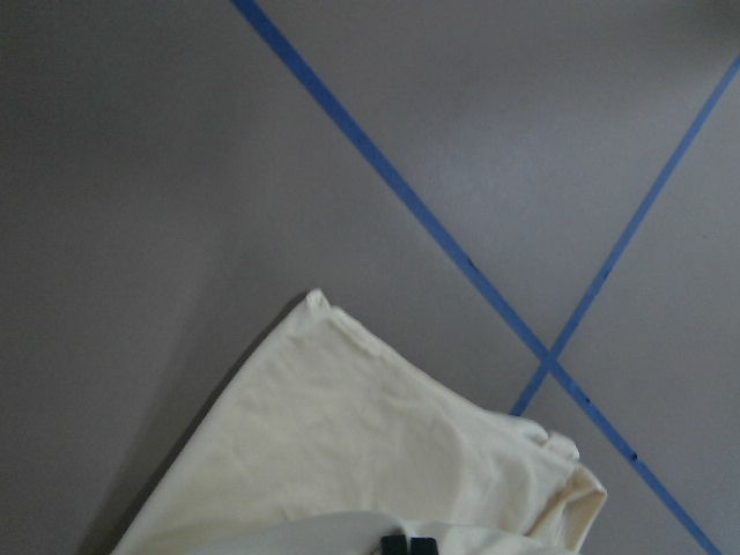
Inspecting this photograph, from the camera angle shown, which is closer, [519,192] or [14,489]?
[14,489]

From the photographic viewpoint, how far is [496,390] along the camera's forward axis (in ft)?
1.18

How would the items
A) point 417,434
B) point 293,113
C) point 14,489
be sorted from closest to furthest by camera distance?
1. point 14,489
2. point 293,113
3. point 417,434

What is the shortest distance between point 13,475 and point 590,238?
375mm

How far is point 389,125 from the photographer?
312 mm

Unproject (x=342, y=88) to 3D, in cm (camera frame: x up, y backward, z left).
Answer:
(10.7, -30.0, 1.5)

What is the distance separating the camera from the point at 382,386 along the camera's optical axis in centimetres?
31.6

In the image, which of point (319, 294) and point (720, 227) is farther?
point (720, 227)

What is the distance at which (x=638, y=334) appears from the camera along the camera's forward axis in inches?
16.62

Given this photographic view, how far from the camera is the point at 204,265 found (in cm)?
27.1

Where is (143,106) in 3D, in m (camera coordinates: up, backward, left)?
(0.083, -0.255, 0.108)

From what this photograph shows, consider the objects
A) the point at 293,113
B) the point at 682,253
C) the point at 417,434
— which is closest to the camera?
the point at 293,113

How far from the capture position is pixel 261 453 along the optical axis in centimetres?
28.6

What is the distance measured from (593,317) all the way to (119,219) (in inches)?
12.73

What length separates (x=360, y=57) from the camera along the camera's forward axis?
0.994ft

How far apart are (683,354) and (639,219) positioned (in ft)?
0.41

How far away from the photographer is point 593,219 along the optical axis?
395mm

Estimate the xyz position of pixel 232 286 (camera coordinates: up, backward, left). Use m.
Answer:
(-0.003, -0.278, 0.071)

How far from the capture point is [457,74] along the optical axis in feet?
1.09

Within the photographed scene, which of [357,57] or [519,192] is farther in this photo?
[519,192]

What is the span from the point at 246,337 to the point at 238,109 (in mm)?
118

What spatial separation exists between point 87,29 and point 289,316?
0.17m

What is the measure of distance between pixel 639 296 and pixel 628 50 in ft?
0.62
